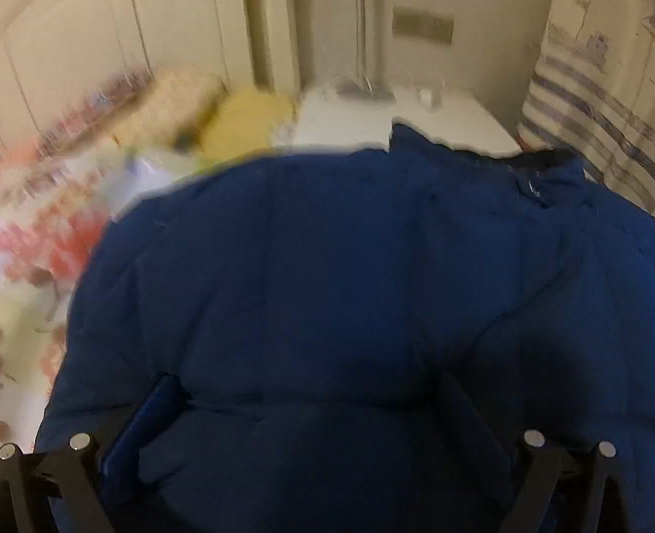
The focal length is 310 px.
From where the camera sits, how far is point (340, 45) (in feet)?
2.29

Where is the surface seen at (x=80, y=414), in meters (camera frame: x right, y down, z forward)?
(-0.095, 0.056, 0.081)

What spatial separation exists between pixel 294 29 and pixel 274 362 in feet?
2.79

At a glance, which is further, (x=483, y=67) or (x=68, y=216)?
(x=483, y=67)

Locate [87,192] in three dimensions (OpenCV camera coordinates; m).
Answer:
(-0.198, -0.067, 0.197)

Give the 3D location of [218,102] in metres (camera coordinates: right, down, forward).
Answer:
(-0.278, -0.441, 0.701)

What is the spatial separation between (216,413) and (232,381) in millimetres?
15

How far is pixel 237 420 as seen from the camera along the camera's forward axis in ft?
0.31

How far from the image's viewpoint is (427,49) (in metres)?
0.69

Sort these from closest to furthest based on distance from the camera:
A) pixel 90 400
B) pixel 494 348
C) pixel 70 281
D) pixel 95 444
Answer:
pixel 95 444 < pixel 90 400 < pixel 494 348 < pixel 70 281

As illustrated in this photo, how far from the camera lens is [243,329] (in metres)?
0.11

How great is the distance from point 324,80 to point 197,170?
2.326ft

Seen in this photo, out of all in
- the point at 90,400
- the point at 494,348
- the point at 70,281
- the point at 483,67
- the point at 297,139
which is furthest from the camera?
the point at 483,67

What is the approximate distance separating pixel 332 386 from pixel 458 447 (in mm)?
50

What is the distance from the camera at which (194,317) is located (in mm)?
106

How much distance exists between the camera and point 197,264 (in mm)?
114

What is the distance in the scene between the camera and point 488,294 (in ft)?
0.40

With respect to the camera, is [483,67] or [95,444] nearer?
[95,444]

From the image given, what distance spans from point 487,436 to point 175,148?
666mm

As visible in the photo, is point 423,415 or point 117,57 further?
point 117,57

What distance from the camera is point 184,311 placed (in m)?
0.11

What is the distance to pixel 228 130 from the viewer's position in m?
0.62

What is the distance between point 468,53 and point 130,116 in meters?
0.90
